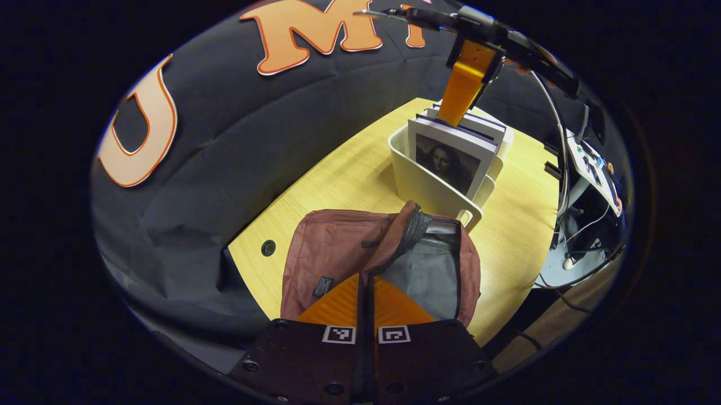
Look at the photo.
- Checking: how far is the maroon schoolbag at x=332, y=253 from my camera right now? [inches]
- Around 13.6 inches.
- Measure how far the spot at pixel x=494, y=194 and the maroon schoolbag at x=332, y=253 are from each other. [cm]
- Around 47.0 centimetres.
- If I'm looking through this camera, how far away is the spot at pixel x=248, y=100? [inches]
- Around 10.3 inches.
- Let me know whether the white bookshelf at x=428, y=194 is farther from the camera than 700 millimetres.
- No.
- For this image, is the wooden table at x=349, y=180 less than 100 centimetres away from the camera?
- Yes.
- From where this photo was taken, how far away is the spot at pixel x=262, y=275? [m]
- Around 0.421 metres.
